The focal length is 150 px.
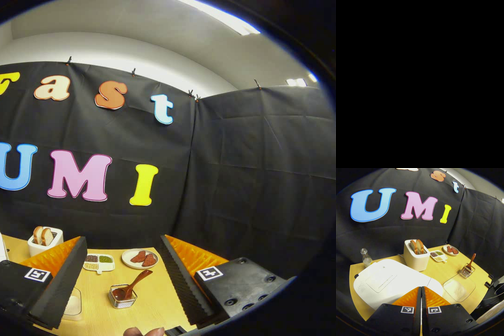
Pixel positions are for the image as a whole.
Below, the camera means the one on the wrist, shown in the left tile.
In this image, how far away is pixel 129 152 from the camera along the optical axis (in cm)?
88.7

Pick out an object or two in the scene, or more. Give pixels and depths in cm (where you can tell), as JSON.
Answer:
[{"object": "wooden spoon", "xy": [137, 281], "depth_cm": 35.1}, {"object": "wire chopstick holder", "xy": [123, 298]}]

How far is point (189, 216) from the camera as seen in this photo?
1044 mm

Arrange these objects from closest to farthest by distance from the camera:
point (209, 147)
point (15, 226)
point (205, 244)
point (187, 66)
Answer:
point (15, 226), point (205, 244), point (209, 147), point (187, 66)

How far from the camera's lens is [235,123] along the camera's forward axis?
0.946 m

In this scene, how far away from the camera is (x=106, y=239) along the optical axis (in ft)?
2.621

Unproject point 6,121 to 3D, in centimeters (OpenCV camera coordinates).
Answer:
(-88.4, -33.6, 43.2)

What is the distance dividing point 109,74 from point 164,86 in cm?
47.5

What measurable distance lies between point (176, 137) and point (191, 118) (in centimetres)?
29.1

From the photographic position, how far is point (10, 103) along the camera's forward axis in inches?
16.42

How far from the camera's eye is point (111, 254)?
64.6 cm

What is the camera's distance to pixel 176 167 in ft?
3.578

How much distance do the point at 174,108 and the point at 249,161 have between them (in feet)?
2.392

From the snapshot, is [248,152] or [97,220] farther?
[248,152]

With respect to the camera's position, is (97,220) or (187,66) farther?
(187,66)

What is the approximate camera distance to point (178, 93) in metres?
1.198

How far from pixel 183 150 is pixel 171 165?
0.186 metres

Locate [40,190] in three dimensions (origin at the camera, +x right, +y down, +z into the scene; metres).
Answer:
(-0.684, 0.142, 0.592)
